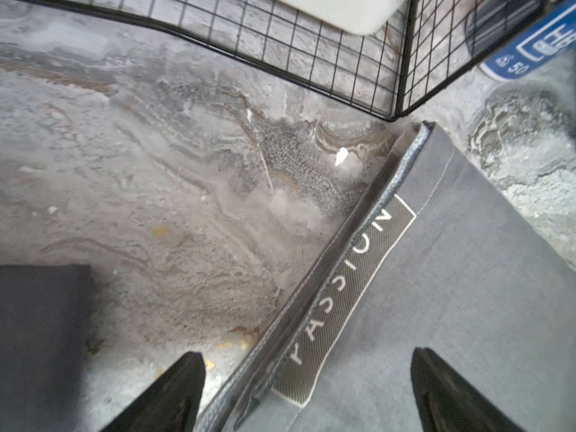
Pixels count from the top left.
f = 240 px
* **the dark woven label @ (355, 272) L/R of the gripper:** right
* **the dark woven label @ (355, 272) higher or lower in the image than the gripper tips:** higher
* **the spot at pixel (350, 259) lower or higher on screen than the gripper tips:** higher
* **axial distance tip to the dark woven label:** 5 cm
